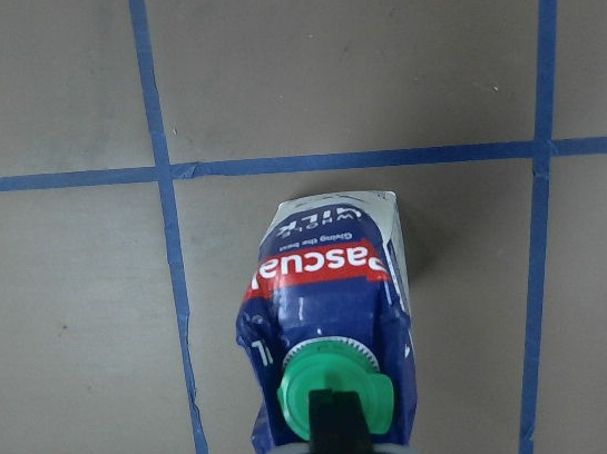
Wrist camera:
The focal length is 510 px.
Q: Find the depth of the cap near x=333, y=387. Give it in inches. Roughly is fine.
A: Around 6 inches.
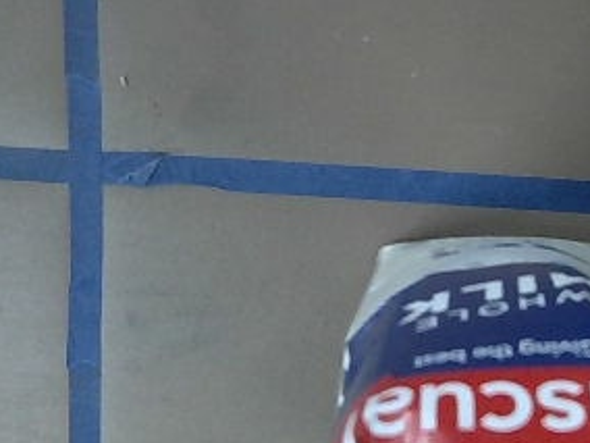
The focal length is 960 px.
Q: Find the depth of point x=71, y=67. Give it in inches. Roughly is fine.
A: Around 12 inches.
